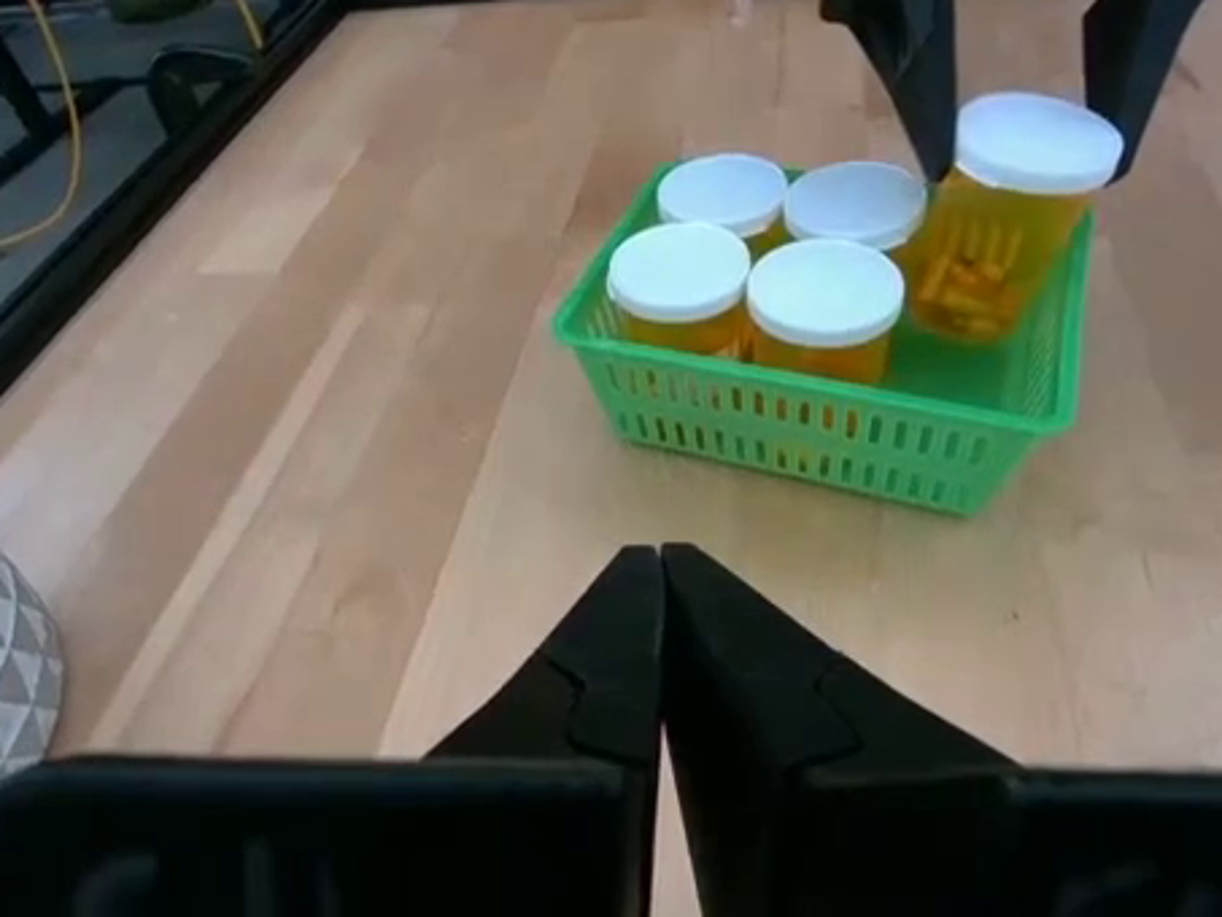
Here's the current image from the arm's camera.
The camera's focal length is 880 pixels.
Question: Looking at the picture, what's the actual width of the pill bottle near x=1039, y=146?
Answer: 4.0 centimeters.

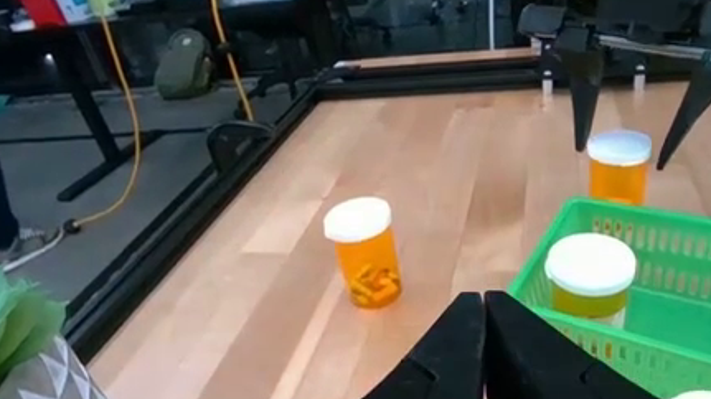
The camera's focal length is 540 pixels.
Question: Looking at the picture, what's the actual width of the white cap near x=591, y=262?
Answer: 4.6 centimeters.

